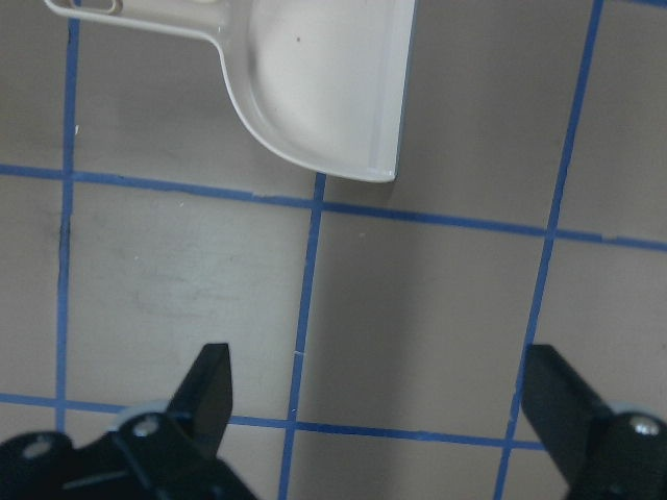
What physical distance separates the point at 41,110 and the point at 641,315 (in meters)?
0.629

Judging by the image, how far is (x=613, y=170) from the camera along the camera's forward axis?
0.491 metres

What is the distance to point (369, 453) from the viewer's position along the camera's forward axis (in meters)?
0.497

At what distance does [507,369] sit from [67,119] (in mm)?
495

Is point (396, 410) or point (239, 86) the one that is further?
point (396, 410)

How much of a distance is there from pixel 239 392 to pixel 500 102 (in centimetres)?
38.8

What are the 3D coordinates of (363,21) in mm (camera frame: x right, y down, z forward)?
(23, -212, 449)

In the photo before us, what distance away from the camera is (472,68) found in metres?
0.472

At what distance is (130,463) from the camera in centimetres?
8.9

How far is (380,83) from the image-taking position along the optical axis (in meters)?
0.457

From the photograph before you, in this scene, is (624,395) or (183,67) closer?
(183,67)

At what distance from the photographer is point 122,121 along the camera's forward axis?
0.450 m

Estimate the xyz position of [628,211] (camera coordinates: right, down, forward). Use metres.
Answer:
(0.300, -0.038, 0.497)

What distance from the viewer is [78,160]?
450 millimetres

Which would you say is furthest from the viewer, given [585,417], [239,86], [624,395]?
[624,395]

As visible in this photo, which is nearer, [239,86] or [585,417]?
[585,417]

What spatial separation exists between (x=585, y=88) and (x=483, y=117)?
0.109m

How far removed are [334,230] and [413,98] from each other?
15.0 centimetres

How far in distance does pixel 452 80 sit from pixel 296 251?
0.743 feet

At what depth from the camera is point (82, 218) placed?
0.454 meters

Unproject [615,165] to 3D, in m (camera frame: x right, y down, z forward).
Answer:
(0.283, -0.086, 0.491)

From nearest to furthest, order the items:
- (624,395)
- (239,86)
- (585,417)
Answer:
(585,417)
(239,86)
(624,395)

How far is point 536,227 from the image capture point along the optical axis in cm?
48.9
